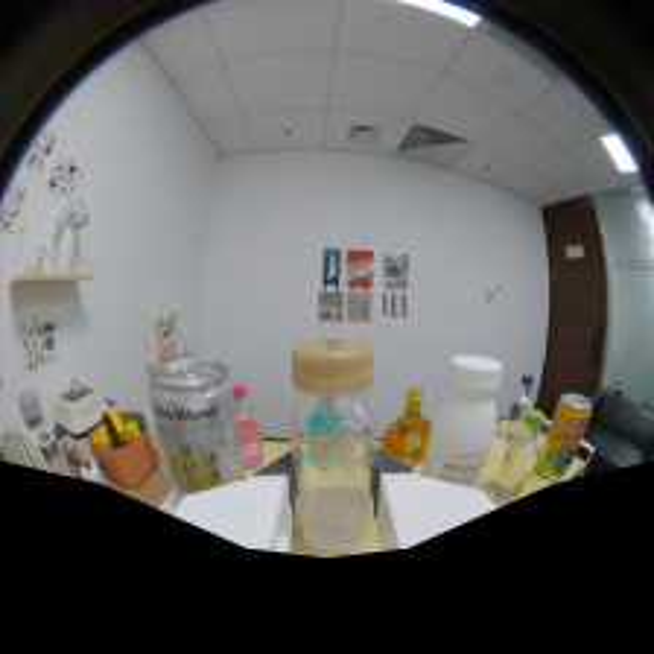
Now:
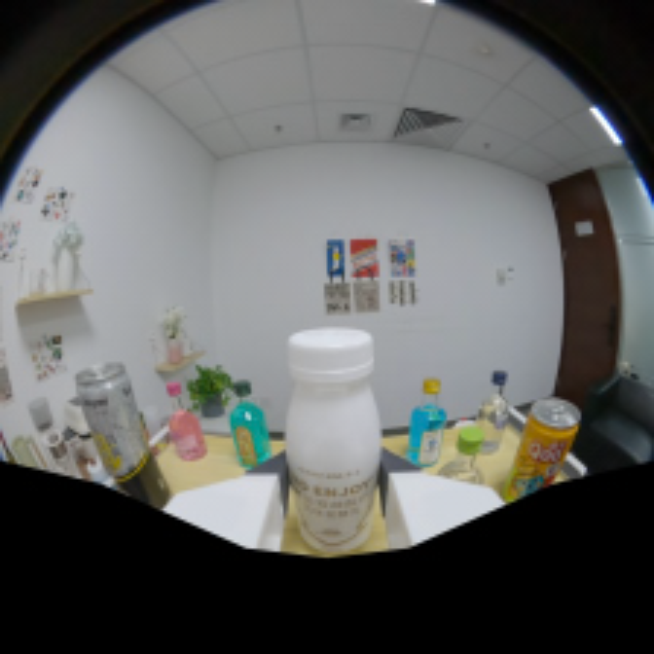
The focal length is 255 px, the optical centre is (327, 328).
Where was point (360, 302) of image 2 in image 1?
[353, 311]
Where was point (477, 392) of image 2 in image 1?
[460, 403]
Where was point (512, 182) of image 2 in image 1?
[507, 204]
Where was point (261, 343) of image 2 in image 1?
[251, 346]
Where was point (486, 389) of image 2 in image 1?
[469, 402]
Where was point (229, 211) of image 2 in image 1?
[228, 211]
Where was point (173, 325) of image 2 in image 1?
[168, 322]
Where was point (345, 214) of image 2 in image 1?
[345, 224]
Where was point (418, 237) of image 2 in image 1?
[414, 252]
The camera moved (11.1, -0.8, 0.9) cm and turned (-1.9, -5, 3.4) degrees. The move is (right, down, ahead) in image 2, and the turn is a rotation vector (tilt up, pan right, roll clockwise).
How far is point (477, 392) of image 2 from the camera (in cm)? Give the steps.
Match in image 1: (460, 403)
Lens distortion: too large to triangulate
Estimated depth ≈ 202.9 cm
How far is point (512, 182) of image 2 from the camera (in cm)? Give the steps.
Match in image 1: (507, 204)
Lens distortion: too large to triangulate
Estimated depth ≈ 172.9 cm
